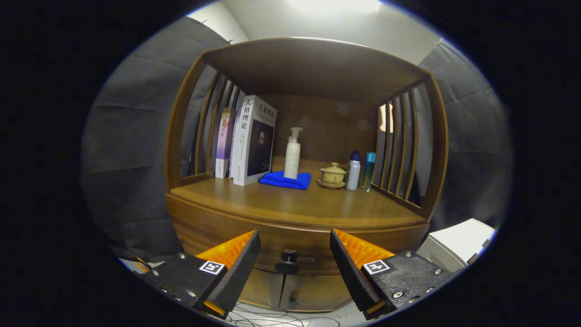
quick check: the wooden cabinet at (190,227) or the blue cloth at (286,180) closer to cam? the wooden cabinet
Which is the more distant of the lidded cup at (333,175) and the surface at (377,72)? the lidded cup at (333,175)
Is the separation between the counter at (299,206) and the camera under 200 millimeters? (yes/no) no
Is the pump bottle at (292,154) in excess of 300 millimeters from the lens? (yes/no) yes
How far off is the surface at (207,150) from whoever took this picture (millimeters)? approx. 356 millimeters
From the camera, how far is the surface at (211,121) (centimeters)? approx. 34.1 centimeters
